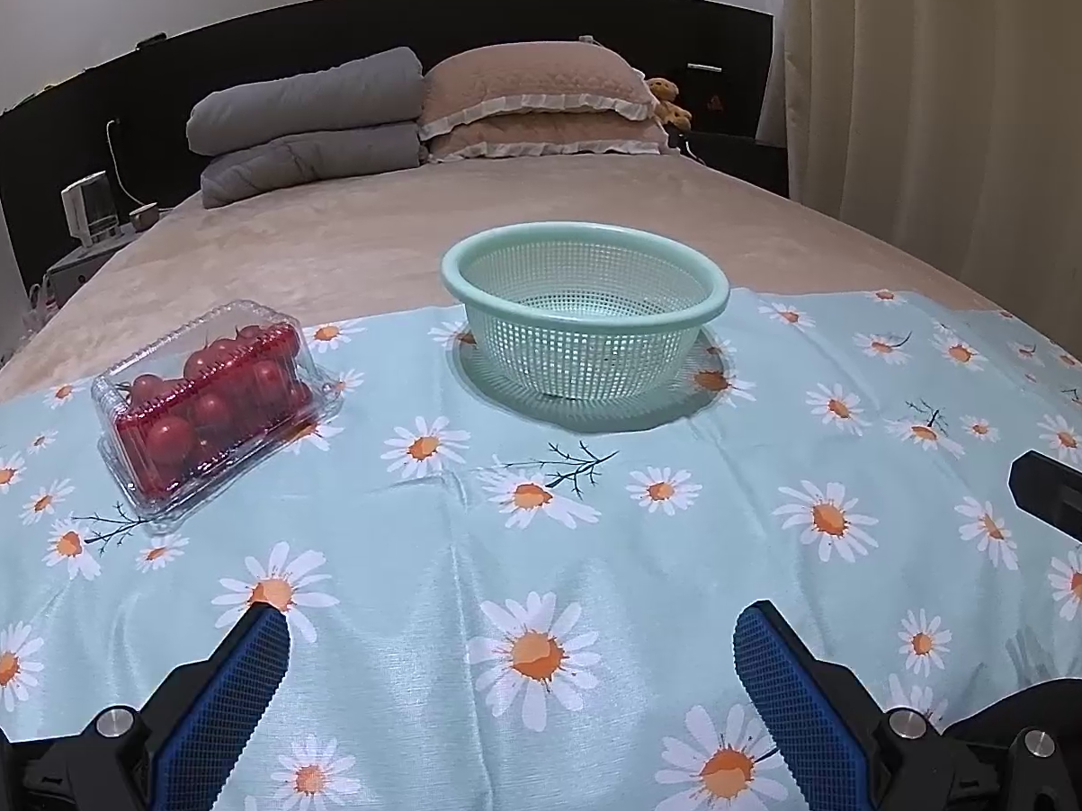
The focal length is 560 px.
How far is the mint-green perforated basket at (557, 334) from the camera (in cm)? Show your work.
Actual span ≈ 15.5 cm
Edge pixels: (458, 299), (704, 323)
Span in the image = √((704 - 458)² + (323 - 299)²) = 247 px
Distance from the camera = focal length × actual span / span in the image = 560 × 15.5 / 247 = 35.1 cm
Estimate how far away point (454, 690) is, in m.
0.21
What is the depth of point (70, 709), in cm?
18.7
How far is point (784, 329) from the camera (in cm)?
45.0
